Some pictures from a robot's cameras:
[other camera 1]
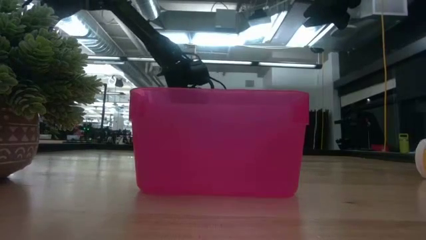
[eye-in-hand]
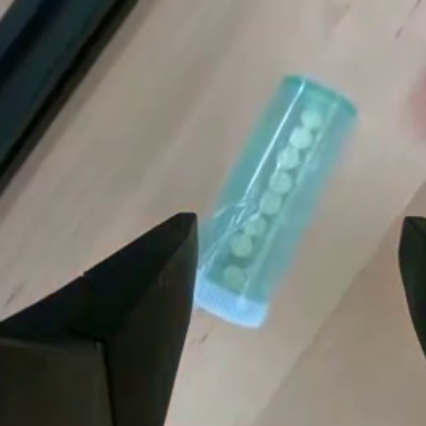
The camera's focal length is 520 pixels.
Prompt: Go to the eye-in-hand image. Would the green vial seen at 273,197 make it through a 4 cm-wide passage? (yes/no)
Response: yes

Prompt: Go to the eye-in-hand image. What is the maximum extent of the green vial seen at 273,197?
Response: 7.1 cm

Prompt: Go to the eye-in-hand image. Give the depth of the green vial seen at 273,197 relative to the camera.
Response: 14.4 cm

